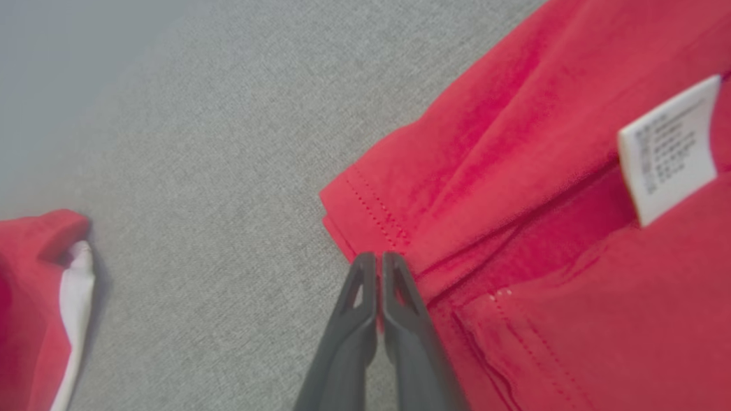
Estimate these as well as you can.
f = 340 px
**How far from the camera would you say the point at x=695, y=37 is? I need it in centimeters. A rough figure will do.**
approx. 10 cm

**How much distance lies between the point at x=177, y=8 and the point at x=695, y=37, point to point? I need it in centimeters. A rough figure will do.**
approx. 33 cm

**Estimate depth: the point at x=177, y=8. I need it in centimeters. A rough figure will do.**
approx. 29 cm

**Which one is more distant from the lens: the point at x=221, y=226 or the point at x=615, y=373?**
the point at x=221, y=226

